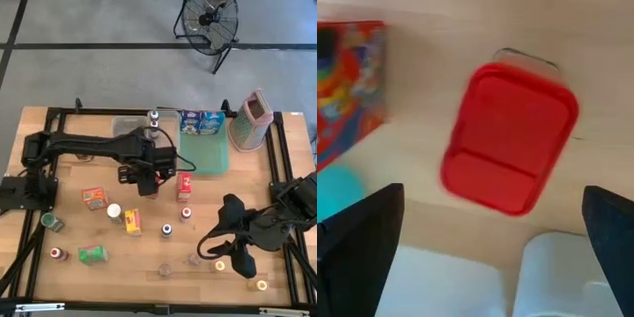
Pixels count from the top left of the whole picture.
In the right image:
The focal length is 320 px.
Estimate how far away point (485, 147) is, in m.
0.140
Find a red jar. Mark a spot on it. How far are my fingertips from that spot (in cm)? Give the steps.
Where the fingertips would meet: pixel (492, 199), depth ≈ 11.0 cm
Red jar: pixel (511, 139), depth ≈ 13.6 cm
Ahead = object depth - fingertip depth = 13.6 - 11.0 = 2.6 cm
Right of the fingertips ≈ 1.1 cm
Down from the fingertips ≈ -2.1 cm
Total distance = √(ahead² + right² + down²) = √(2.6² + 1.1² + (-2.1)²) = 3.5 cm
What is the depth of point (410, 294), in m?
0.298
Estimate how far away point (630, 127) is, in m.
0.203
